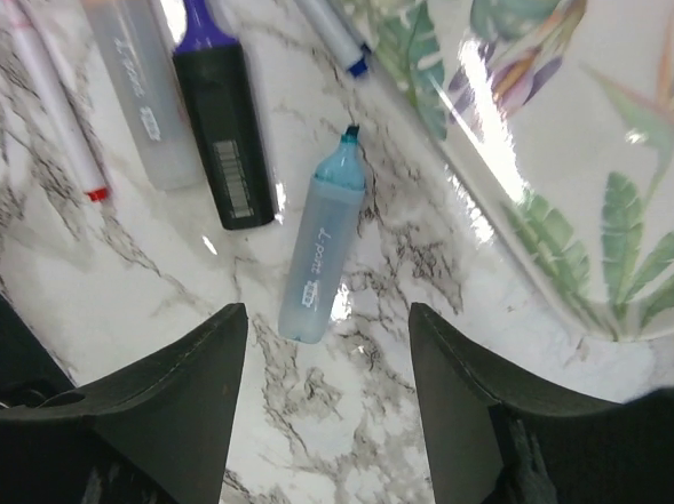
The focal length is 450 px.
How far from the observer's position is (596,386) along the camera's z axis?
23.0 centimetres

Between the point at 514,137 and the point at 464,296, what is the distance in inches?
3.03

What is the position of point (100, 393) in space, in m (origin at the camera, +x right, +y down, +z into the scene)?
(-0.042, 0.025, 0.079)

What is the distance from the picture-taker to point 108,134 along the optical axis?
197mm

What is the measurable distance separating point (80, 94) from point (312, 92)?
0.10 metres

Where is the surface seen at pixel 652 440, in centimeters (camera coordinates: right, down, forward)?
(2.6, 1.6, 3.6)

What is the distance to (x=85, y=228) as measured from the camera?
0.21 meters

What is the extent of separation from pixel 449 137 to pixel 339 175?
0.05 meters

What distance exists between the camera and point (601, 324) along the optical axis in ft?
0.66

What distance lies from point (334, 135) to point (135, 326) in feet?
0.46

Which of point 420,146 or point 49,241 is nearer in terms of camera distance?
point 420,146

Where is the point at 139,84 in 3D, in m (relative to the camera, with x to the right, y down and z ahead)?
(-0.077, -0.065, 0.175)

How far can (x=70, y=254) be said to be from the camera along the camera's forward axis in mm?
219

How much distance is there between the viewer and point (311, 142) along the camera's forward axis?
0.634 feet

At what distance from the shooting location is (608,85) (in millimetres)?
173

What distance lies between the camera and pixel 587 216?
0.19 meters

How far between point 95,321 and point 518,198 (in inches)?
8.46

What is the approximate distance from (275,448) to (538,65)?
0.763 feet

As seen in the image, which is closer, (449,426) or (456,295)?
(449,426)

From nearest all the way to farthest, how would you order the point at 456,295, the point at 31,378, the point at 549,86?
the point at 549,86, the point at 456,295, the point at 31,378

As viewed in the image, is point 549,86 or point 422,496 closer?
point 549,86

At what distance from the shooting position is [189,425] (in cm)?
9.5

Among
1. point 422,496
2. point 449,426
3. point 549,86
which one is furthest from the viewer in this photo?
point 422,496
